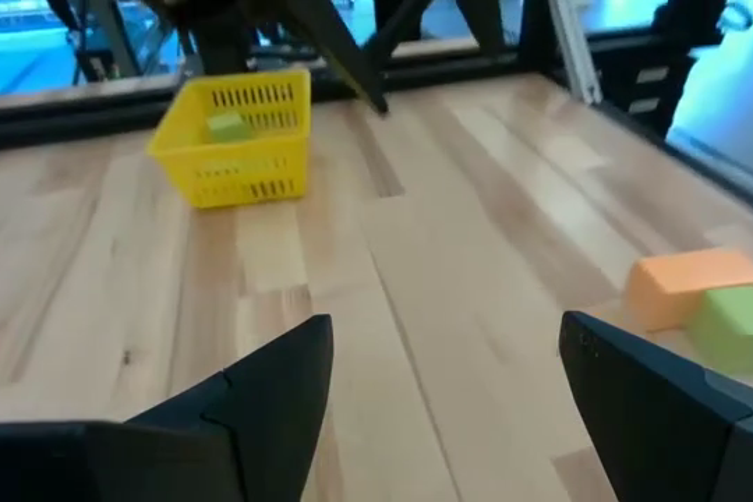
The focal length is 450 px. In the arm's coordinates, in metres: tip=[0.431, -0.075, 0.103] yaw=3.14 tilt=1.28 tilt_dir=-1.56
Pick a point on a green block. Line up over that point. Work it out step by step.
Green block: at (742, 332)
Going straight down, the gripper lands: below the image
Gap right in the image ≈ 0.142 m
Gap up in the image ≈ 0.068 m
Image right, in the arm's axes = (cos(yaw), sin(yaw)) = (cos(3.14), sin(3.14)) = (-1.000, 0.002)
Image up, in the arm's axes = (-sin(yaw), cos(yaw)) = (-0.002, -1.000)
Move = gap right × image right + gap up × image up = 0.142 × (-1.000, 0.002) + 0.068 × (-0.002, -1.000) = (-0.142, -0.068) m
Goal = tip + move = (0.431, -0.075) + (-0.142, -0.068) = (0.289, -0.143) m
Length of the move = √((-0.142)² + (-0.068)²) = 0.157 m
Lined up already (within 0.02 m)? 0.157 ≥ 0.02, so no
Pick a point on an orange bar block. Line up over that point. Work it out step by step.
Orange bar block: at (668, 280)
Going straight down, the gripper lands: below the image
Gap right in the image ≈ 0.123 m
Gap up in the image ≈ 0.102 m
Image right, in the arm's axes = (cos(yaw), sin(yaw)) = (cos(3.14), sin(3.14)) = (-1.000, 0.002)
Image up, in the arm's axes = (-sin(yaw), cos(yaw)) = (-0.002, -1.000)
Move = gap right × image right + gap up × image up = 0.123 × (-1.000, 0.002) + 0.102 × (-0.002, -1.000) = (-0.123, -0.102) m
Goal = tip + move = (0.431, -0.075) + (-0.123, -0.102) = (0.308, -0.177) m
Length of the move = √((-0.123)² + (-0.102)²) = 0.160 m
Lined up already (within 0.02 m)? 0.160 ≥ 0.02, so no
